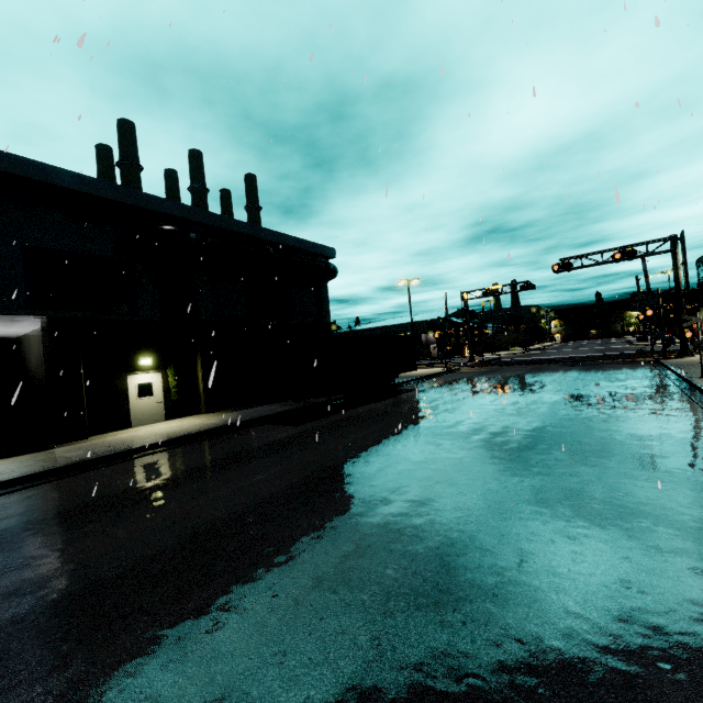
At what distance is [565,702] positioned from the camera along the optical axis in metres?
2.62

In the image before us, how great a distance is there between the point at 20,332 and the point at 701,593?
23970 millimetres

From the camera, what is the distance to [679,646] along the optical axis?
300 centimetres

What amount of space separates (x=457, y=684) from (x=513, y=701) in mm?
412

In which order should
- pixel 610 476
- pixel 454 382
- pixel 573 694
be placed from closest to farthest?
1. pixel 573 694
2. pixel 610 476
3. pixel 454 382

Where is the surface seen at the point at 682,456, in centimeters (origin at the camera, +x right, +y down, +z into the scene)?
(683, 216, 725)

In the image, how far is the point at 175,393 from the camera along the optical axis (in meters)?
17.4

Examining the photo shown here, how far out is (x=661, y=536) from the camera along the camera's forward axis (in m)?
4.57

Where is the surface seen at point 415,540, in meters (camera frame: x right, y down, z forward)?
(0.91, 2.70, 5.00)

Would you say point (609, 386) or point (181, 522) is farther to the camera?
point (609, 386)

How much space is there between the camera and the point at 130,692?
304cm

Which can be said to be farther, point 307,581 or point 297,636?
point 307,581

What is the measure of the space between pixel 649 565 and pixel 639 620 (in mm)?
1043

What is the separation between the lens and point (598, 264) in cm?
2789

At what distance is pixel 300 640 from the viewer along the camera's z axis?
342 centimetres

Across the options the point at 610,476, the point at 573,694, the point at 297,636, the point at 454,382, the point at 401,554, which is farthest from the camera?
the point at 454,382

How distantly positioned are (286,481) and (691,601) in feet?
21.6

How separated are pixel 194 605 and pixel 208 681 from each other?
1.14 metres

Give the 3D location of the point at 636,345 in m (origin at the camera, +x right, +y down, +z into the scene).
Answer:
(41.33, -0.88, 50.97)

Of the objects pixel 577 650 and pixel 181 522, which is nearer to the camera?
pixel 577 650

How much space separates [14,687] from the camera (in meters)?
3.20

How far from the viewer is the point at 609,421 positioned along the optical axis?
34.7 ft

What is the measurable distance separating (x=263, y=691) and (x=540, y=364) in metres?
34.2
